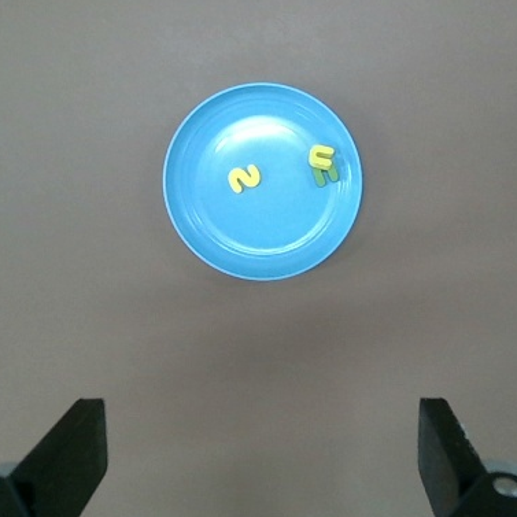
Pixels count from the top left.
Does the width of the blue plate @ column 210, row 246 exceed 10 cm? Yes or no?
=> Yes
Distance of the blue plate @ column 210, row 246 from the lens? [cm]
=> 54.6 cm
